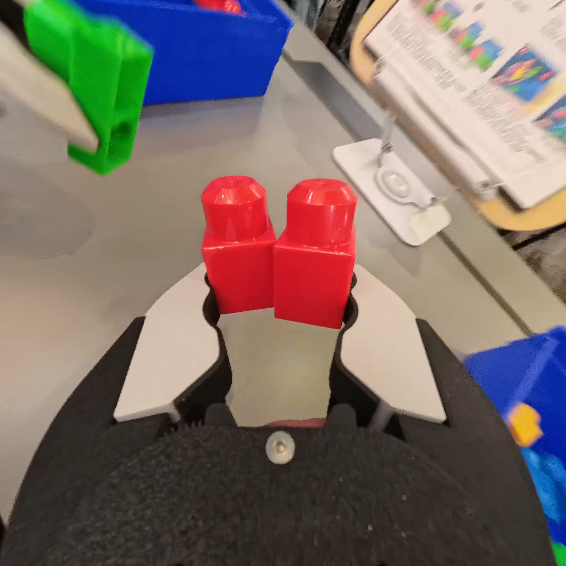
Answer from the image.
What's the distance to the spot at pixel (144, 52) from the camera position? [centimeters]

11.7 cm

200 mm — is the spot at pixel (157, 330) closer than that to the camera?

yes

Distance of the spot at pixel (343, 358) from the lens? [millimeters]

73 mm

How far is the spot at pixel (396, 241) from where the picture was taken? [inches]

15.0 in

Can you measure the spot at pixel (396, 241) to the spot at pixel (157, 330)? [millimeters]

384 mm

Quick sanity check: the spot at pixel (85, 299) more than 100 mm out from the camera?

yes

